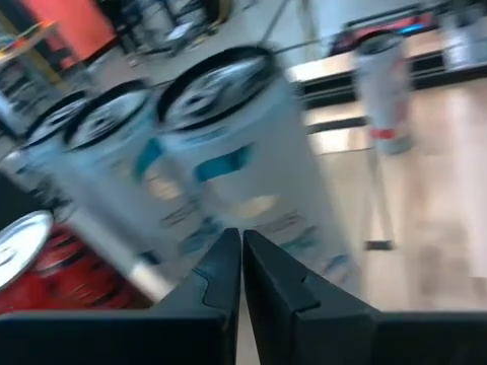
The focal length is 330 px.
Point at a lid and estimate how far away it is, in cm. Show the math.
Position in the image: (213, 89)
Edges: (159, 120), (273, 54)
Apparent size = √((273 - 159)² + (120 - 54)²) = 132 px
Real size ≈ 5.0 cm
Depth = focal length · real size / apparent size = 330 · 5.0 / 132 = 12.5 cm
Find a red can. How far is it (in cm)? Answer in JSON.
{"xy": [36, 270], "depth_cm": 16.0}
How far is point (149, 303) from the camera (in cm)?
22.2
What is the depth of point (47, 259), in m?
0.164
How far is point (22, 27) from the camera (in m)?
3.638
